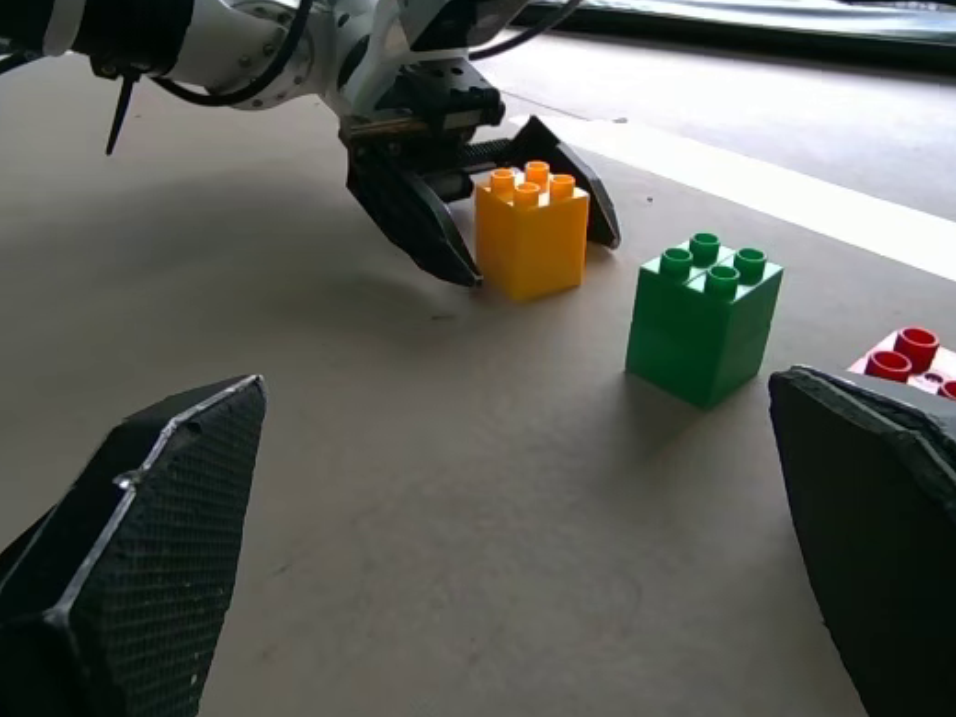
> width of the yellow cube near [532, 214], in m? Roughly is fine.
0.04 metres
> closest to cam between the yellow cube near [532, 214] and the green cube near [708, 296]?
The green cube
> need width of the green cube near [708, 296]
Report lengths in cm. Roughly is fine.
4 centimetres
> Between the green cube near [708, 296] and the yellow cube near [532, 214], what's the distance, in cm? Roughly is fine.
8 centimetres
